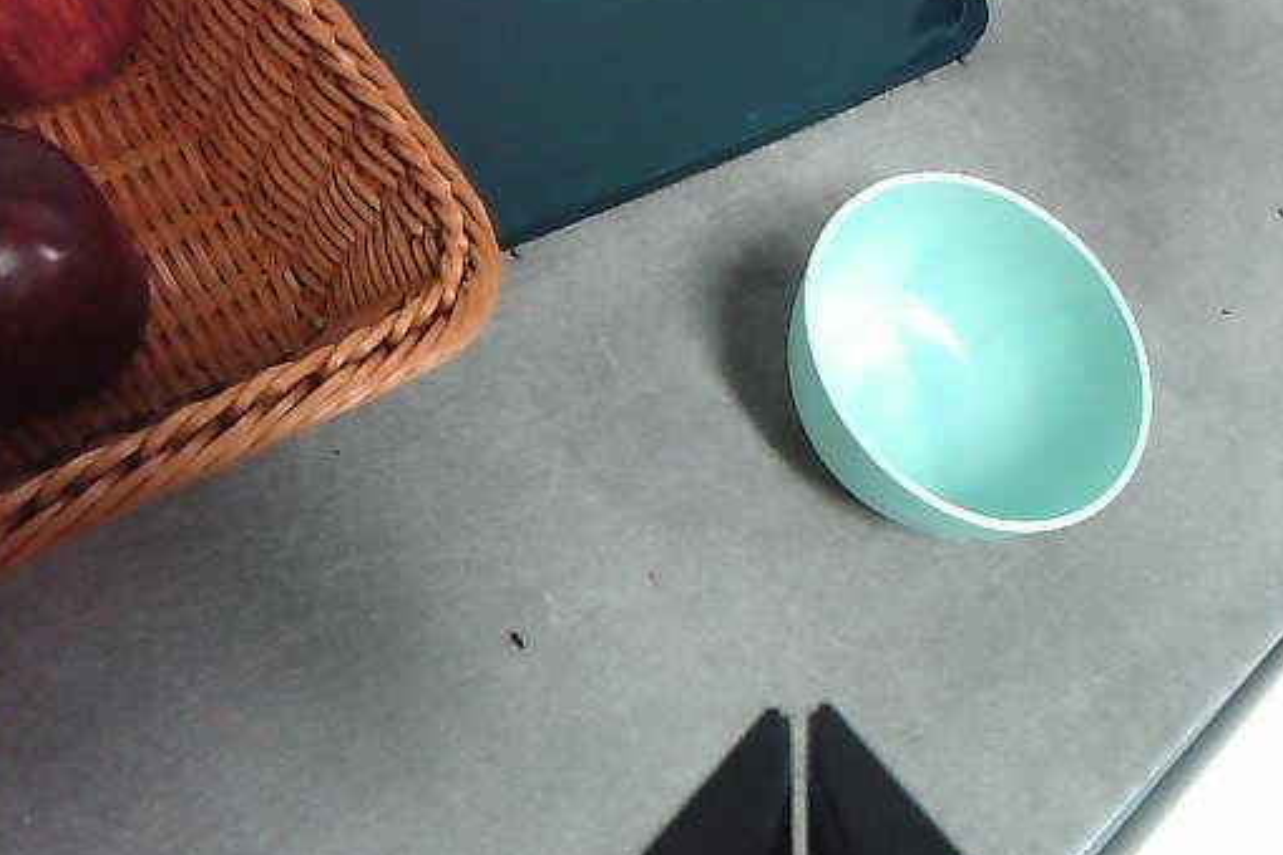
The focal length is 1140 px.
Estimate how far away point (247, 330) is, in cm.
30.8
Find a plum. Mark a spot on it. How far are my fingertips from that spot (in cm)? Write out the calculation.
Where the fingertips would meet: pixel (810, 741), depth ≈ 12.3 cm
Plum: pixel (41, 277), depth ≈ 23.8 cm
Ahead = object depth - fingertip depth = 23.8 - 12.3 = 11.5 cm
Right of the fingertips ≈ -15.9 cm
Down from the fingertips ≈ -6.9 cm
Distance = √(ahead² + right² + down²) = √(11.5² + (-15.9)² + (-6.9)²) = 20.8 cm
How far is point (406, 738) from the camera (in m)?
0.294
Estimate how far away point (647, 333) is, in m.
0.365
